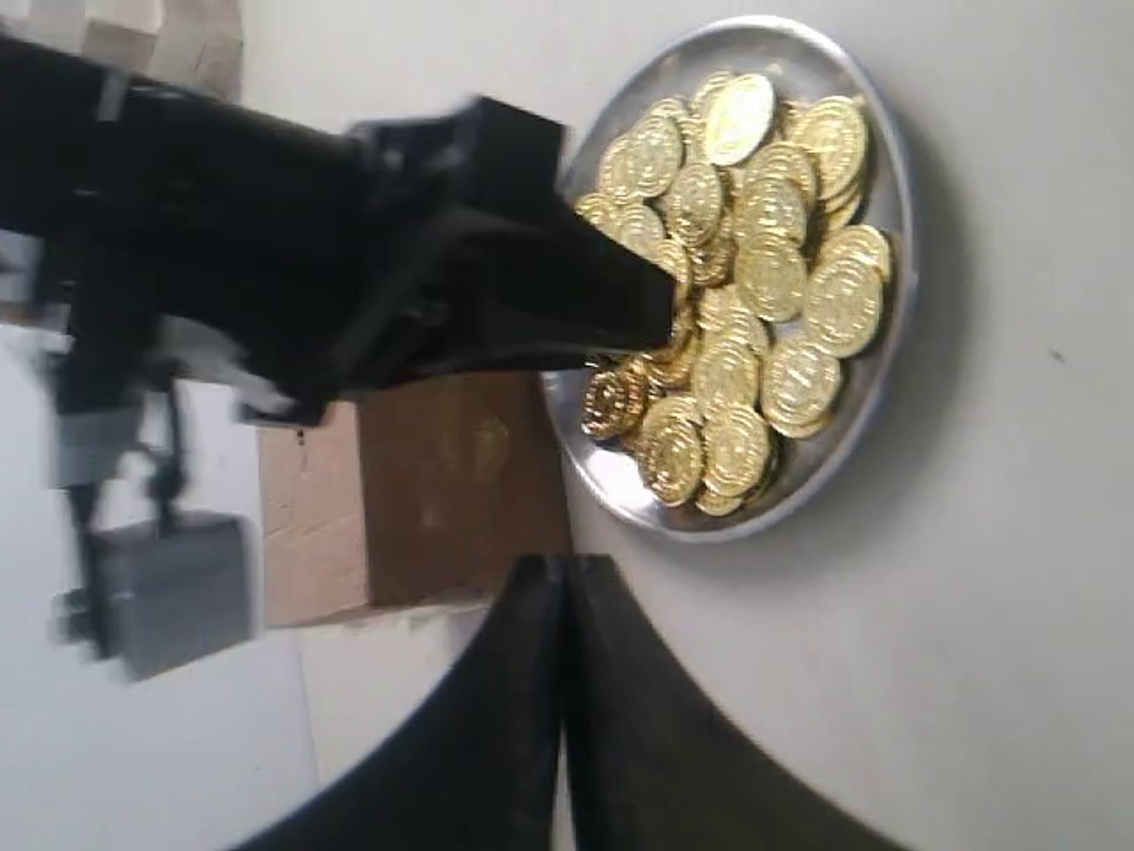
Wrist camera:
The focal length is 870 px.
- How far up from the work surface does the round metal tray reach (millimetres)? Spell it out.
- seventeen millimetres
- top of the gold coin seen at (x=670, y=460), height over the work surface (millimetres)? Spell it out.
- sixteen millimetres
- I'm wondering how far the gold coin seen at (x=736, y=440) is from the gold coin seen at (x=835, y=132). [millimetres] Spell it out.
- one hundred thirteen millimetres
